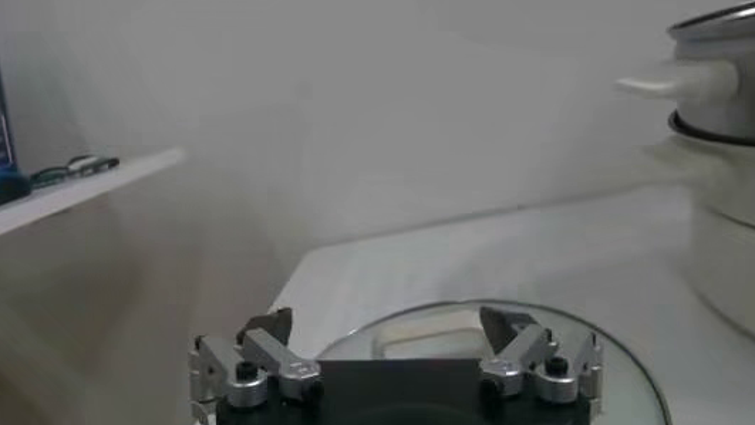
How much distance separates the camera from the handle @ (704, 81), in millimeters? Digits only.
284

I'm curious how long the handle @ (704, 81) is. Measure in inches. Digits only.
3.0

